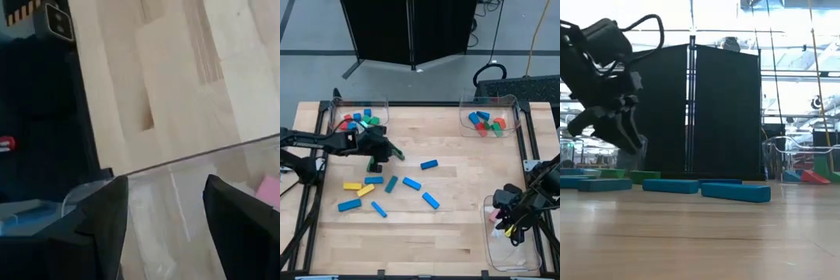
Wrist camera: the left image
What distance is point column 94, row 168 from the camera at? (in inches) Approximately 14.0 in
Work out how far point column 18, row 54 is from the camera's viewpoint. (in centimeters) Approximately 67.8 cm
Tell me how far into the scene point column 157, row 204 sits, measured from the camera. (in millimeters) Approximately 315 mm
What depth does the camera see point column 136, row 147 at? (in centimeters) Approximately 32.9 cm
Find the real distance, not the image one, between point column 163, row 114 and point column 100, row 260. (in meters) Approximately 0.261 m
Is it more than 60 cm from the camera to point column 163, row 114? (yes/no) No
